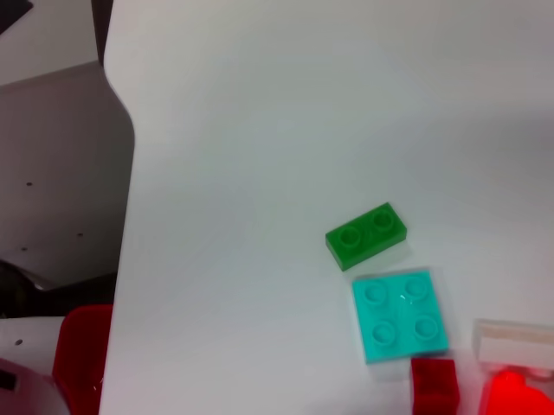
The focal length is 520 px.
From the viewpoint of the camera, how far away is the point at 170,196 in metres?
0.251

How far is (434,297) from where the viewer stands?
204 mm

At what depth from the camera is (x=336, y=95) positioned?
26.6 cm

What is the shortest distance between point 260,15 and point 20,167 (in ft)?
1.611

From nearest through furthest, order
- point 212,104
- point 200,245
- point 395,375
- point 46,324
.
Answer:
1. point 395,375
2. point 200,245
3. point 212,104
4. point 46,324

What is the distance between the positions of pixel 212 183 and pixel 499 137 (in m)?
0.135

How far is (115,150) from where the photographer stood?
673mm

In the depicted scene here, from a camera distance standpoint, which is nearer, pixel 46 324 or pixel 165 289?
pixel 165 289

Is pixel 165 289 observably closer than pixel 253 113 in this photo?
Yes

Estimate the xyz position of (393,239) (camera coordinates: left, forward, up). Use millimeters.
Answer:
(-47, 219, -12)

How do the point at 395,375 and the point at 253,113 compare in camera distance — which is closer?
the point at 395,375

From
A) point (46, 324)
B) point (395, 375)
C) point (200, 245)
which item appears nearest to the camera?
point (395, 375)

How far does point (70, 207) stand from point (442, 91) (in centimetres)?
63.0

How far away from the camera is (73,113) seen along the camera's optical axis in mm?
609

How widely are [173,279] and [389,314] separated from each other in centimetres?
9.3

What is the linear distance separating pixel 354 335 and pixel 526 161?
111 mm

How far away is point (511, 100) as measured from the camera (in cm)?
25.1

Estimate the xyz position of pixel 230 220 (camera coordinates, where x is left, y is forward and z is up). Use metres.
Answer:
(0.024, 0.240, -0.005)

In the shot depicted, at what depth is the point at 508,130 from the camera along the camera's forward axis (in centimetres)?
24.4

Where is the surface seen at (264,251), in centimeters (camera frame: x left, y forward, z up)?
(0.8, 23.1, -1.8)

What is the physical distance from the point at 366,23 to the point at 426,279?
0.494 ft

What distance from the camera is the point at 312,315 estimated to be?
0.216m

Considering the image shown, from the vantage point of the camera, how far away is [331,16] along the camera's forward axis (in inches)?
11.46
